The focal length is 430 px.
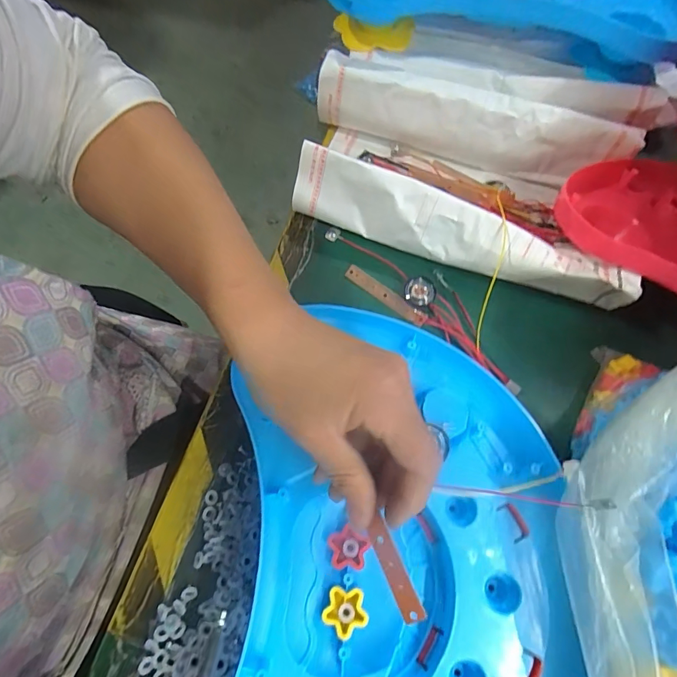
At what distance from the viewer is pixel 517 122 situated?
1.272 ft

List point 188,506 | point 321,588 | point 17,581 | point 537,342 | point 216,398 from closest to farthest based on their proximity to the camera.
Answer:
point 17,581, point 321,588, point 188,506, point 216,398, point 537,342

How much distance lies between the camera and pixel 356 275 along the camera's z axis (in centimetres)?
37.9

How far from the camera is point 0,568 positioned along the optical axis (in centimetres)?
16.3

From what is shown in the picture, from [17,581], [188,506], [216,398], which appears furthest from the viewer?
[216,398]

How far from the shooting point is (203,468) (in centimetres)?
31.1

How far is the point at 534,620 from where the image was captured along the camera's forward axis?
253 mm

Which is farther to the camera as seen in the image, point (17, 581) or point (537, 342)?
point (537, 342)

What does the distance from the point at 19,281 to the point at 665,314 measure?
0.444 m

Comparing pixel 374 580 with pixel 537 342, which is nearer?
pixel 374 580

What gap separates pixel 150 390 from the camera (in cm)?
34.3

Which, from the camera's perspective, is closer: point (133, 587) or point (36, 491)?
point (36, 491)

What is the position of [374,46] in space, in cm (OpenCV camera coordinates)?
(3.8, -30.6, 44.7)

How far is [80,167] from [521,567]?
1.216ft

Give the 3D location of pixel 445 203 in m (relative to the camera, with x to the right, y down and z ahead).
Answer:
(0.088, -0.110, 0.348)

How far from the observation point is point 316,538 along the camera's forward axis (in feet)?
0.896

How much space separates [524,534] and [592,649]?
0.065 metres

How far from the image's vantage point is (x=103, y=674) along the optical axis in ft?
0.859

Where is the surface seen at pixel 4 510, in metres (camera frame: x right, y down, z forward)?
(-0.129, 0.066, 0.164)

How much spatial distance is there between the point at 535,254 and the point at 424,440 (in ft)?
0.674

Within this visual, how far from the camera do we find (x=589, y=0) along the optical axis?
1.387 ft

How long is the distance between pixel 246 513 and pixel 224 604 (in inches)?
2.16

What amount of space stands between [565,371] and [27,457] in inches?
14.55
